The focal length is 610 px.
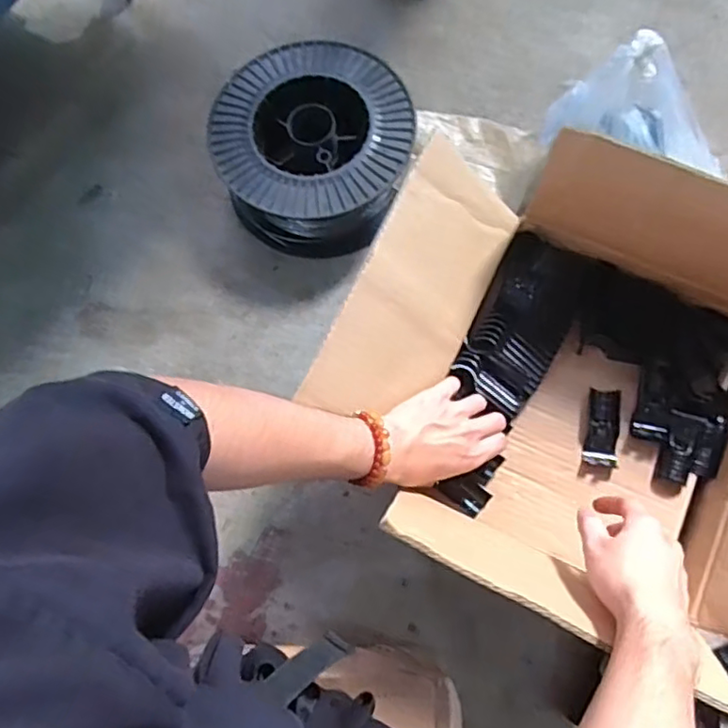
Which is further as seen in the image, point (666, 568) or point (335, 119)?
point (335, 119)

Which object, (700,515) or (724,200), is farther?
(700,515)

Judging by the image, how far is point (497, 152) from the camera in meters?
0.792

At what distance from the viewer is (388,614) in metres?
0.659

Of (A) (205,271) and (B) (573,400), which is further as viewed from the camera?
(A) (205,271)

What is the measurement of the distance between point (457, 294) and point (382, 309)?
93 mm

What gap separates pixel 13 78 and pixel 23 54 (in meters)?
0.033

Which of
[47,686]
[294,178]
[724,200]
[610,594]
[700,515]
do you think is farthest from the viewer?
[294,178]

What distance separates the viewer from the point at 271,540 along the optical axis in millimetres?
685

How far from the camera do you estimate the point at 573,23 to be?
90.2 cm

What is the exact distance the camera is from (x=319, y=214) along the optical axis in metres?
0.696

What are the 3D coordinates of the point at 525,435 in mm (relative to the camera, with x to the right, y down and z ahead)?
(167, 73, 633)

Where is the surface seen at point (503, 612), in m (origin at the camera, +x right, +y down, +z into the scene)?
(0.145, 0.257, 0.634)

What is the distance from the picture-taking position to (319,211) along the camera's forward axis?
69.6cm

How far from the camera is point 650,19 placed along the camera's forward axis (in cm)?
89.2

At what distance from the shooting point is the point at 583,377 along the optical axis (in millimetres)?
635

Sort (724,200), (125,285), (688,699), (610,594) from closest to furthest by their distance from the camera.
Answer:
(688,699) → (610,594) → (724,200) → (125,285)

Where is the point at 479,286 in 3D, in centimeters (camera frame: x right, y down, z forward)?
(11.6, -7.8, 61.5)

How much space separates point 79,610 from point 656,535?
41.3cm

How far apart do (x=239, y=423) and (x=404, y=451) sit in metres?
0.170

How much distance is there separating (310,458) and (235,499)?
303 mm

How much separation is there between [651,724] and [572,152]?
1.412ft

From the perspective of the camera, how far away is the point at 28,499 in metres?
0.207
